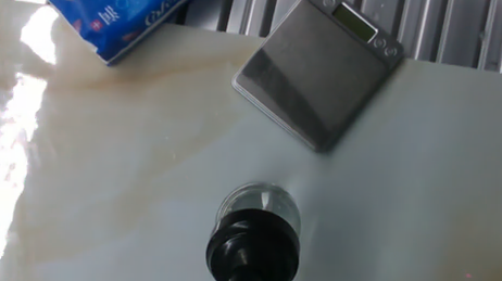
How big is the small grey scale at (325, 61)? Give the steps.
True size ≈ 12.4 cm
Edges: (276, 120), (361, 14)
Size in the image = sqrt((361 - 276)^2 + (120 - 14)^2) = 136 px
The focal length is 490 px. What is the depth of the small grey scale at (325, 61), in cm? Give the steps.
Depth = focal length * true size / size in the image = 490 * 12.4 / 136 = 44.7 cm
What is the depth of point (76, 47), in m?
0.455
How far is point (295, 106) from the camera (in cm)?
43.6
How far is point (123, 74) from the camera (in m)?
0.453
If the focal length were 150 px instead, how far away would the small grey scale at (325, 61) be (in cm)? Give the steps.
Depth = focal length * true size / size in the image = 150 * 12.4 / 136 = 13.7 cm
